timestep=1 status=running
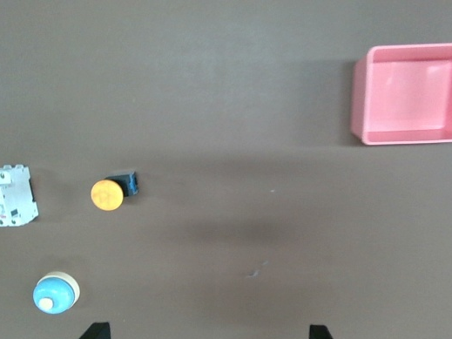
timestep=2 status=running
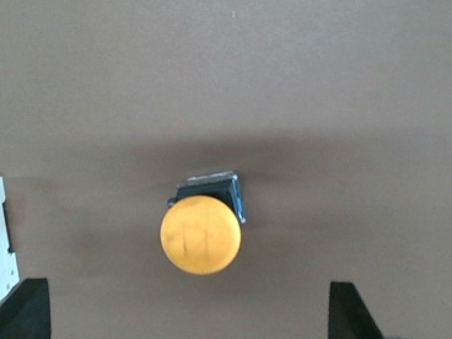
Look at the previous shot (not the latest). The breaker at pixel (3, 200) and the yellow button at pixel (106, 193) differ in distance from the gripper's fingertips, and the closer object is the yellow button.
